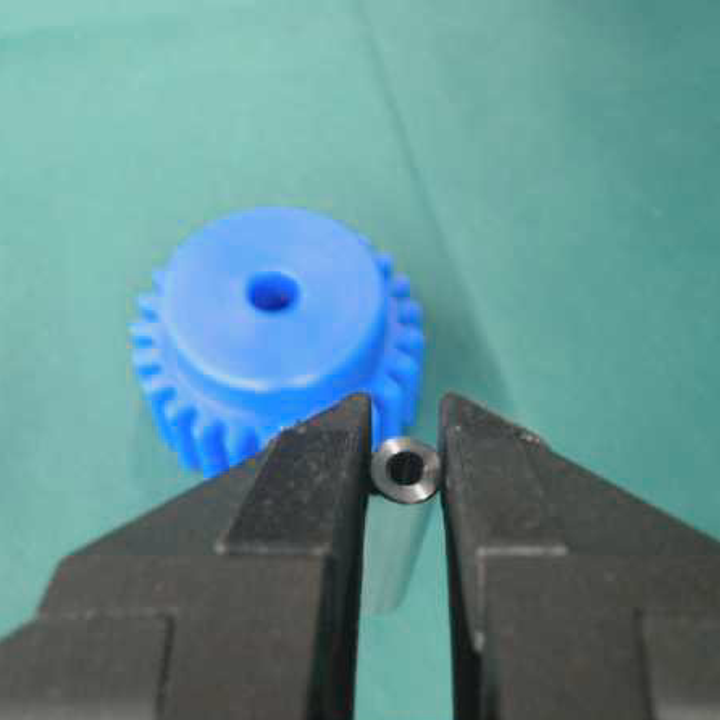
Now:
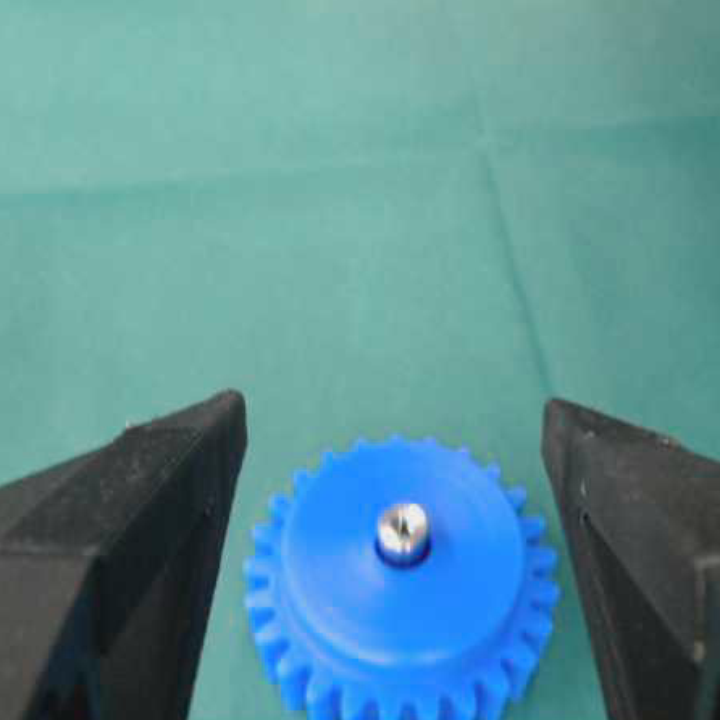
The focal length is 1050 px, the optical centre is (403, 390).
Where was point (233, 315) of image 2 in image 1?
[121, 140]
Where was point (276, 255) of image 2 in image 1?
[162, 87]
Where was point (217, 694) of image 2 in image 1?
[116, 459]
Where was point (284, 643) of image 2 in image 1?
[171, 390]
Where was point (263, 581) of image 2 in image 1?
[148, 341]
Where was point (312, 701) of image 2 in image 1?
[198, 439]
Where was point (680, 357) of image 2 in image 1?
[545, 157]
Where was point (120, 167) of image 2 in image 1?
[7, 16]
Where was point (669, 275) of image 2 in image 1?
[534, 88]
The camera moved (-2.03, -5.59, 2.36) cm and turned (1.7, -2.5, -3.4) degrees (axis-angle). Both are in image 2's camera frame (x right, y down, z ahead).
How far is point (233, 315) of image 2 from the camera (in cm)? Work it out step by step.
Match in image 1: (121, 140)
Lens distortion: small
Without the rotation = (121, 140) rotated by (-1.7, 2.5, 3.4) degrees = (185, 160)
Parallax in y = 160 − 315 = -155 px
Pixels from centre = 160 − 390 = -230 px
Depth = (focal length × move down − pixels from centre × move ahead) / parallax = (1050 × (-5.59) − (-230) × 2.36) / (-155) = (-5869.5 − (-542.8)) / (-155) = -5326.7 / (-155) = 34.4 cm
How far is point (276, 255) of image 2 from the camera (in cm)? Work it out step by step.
Match in image 1: (162, 87)
Lens distortion: small
Without the rotation = (162, 87) rotated by (-1.7, 2.5, 3.4) degrees = (229, 111)
Parallax in y = 111 − 255 = -144 px
Pixels from centre = 111 − 390 = -279 px
Depth = (focal length × move down − pixels from centre × move ahead) / parallax = (1050 × (-5.59) − (-279) × 2.36) / (-144) = (-5869.5 − (-658.44)) / (-144) = -5211.06 / (-144) = 36.2 cm
